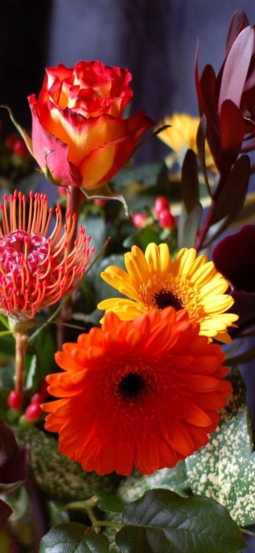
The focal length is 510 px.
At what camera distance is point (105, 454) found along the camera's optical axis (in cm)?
29

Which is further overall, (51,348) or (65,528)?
(51,348)

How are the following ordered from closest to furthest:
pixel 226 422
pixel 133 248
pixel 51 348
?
pixel 133 248 → pixel 226 422 → pixel 51 348

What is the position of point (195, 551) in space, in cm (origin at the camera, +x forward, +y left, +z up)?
(29, -4, -16)

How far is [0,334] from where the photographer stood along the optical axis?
313mm

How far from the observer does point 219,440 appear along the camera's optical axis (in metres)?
0.34

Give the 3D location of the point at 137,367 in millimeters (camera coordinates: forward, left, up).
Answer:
(282, -5, -50)

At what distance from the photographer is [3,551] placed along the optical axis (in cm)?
36

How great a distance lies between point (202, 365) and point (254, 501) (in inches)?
4.7

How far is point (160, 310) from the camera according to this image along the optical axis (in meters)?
0.29

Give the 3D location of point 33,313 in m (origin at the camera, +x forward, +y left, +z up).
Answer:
(0.27, 0.05, -0.02)

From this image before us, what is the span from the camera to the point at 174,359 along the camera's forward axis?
26 cm

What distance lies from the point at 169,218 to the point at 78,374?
0.20 m

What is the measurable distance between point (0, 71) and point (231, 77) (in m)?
0.48

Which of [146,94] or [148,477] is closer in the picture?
[148,477]

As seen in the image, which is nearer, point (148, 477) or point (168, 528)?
point (168, 528)

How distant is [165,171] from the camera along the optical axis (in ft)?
1.67

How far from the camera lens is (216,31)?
63 cm

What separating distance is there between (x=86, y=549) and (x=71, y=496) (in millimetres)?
105

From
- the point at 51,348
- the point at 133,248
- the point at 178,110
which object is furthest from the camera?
the point at 178,110

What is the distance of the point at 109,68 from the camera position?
32 centimetres

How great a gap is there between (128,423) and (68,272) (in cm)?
9

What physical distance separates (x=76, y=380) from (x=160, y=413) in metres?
0.07
